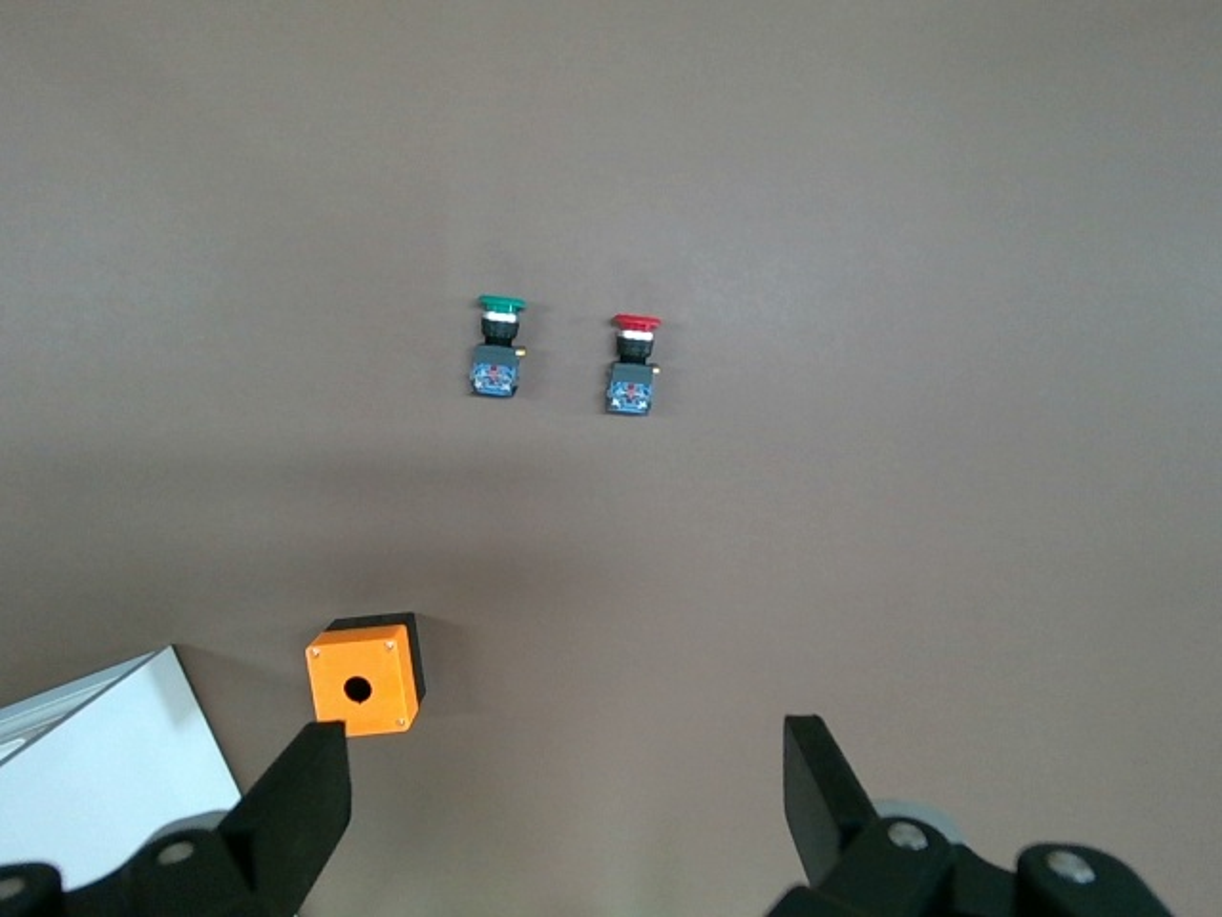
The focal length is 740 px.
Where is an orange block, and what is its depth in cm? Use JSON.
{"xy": [367, 679], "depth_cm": 57.8}
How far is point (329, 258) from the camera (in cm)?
59.3
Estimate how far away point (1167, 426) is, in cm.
63.0
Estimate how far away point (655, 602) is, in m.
0.64
